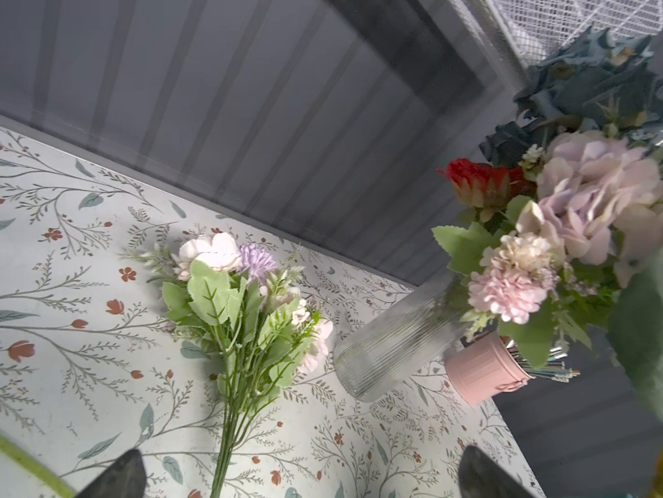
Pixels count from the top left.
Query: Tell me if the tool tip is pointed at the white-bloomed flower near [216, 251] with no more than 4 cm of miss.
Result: no
